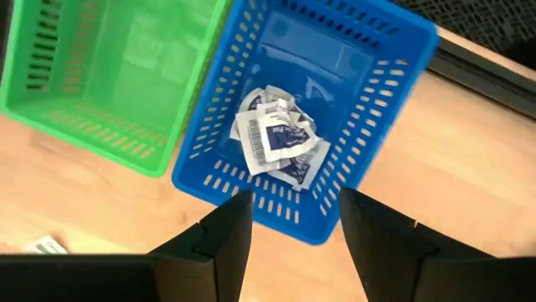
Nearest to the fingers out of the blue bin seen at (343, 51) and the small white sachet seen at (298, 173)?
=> The small white sachet
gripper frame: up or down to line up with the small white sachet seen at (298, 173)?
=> Down
